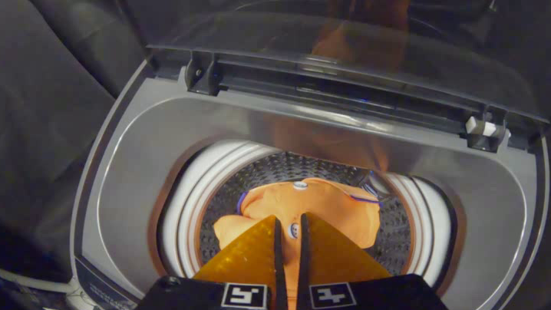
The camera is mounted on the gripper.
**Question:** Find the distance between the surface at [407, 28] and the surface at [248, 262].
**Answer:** Around 16.9 cm

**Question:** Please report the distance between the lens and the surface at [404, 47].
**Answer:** Around 12.7 cm

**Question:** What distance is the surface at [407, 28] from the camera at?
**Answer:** Around 11.4 cm

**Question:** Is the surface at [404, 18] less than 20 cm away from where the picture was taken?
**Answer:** Yep

